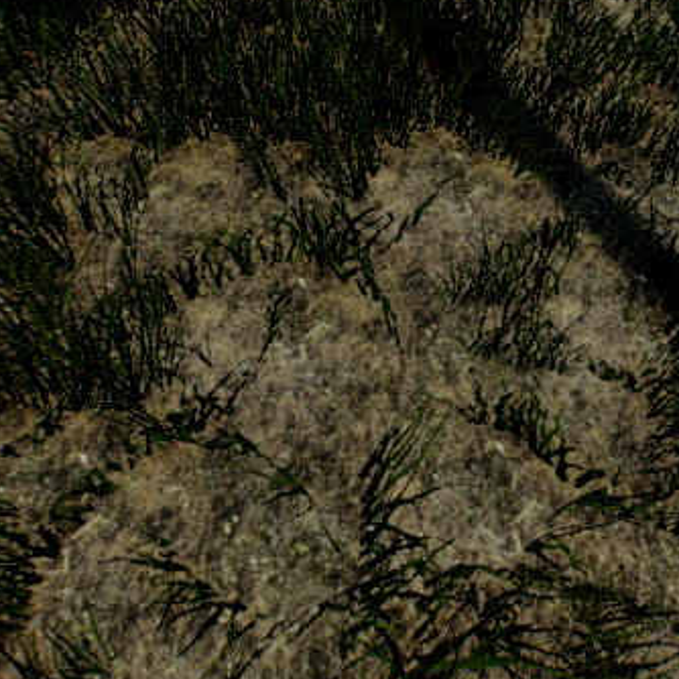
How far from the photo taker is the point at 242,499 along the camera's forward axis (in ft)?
7.25

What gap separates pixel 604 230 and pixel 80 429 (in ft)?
7.31

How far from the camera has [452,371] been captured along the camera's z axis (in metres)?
2.42

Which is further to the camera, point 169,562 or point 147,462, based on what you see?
point 147,462

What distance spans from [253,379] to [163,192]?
3.55ft

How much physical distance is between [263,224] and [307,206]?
21cm

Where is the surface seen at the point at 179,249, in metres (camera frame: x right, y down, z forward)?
(-0.65, -0.38, 2.71)

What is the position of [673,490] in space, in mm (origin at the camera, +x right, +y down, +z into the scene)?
(1121, 502, 2129)

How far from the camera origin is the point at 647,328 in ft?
8.20

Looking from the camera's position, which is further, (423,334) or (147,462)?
(423,334)

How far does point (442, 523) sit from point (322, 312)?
2.98ft

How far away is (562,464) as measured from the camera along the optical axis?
203 cm

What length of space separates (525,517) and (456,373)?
56 cm

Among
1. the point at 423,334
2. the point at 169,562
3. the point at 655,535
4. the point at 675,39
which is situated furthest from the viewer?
the point at 675,39

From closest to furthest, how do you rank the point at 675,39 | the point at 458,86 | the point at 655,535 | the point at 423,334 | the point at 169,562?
the point at 169,562 < the point at 655,535 < the point at 423,334 < the point at 458,86 < the point at 675,39

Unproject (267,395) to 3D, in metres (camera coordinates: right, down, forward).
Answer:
(-0.25, 0.19, 2.39)

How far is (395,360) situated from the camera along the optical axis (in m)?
2.45

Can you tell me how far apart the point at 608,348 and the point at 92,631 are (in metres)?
1.99

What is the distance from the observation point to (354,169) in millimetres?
2641

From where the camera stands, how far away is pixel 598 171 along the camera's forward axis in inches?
113

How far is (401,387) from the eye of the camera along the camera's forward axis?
2.40 meters

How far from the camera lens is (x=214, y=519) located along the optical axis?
218cm

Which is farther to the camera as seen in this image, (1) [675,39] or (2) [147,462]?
(1) [675,39]
